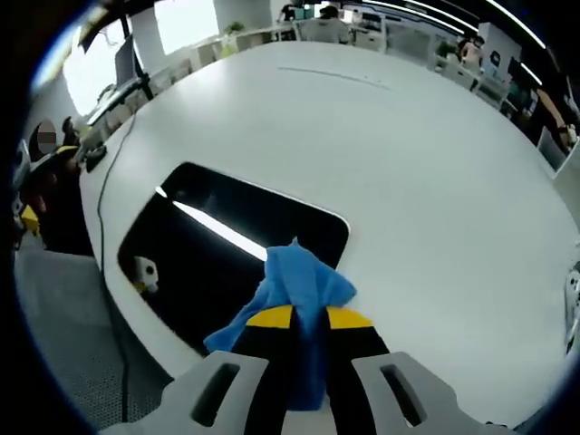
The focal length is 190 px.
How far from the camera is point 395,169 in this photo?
0.634ft

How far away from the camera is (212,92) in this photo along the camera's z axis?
13.25 inches

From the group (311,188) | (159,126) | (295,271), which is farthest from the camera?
(159,126)

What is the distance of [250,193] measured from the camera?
0.178 m

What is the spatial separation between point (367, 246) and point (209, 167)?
194mm

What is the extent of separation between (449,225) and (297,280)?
0.553ft

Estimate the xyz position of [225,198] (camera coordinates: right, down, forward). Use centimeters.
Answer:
(-7.4, -2.4, 17.7)

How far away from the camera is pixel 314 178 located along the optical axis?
188mm

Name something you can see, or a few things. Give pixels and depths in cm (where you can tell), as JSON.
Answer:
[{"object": "blue cleaning cloth", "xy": [297, 288], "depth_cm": 10.7}, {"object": "white table", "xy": [409, 163], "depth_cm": 19.8}, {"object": "mirror", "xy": [227, 241]}]

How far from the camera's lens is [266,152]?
210 mm

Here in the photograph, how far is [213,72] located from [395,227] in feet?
2.358

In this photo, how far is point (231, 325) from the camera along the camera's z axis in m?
0.115

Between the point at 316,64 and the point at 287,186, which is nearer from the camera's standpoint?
the point at 287,186

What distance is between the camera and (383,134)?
225mm

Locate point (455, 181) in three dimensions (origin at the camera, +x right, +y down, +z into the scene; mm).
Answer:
(201, -52, 185)

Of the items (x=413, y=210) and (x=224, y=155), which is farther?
(x=224, y=155)

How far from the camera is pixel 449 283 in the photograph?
13.0 centimetres

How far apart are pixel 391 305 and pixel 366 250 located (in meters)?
0.051
